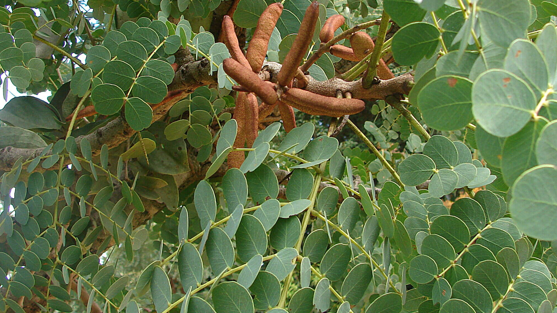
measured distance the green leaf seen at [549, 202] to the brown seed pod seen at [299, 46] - 27.1 centimeters
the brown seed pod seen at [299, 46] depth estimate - 54.3 centimeters
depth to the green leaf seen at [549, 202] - 32.5 centimeters
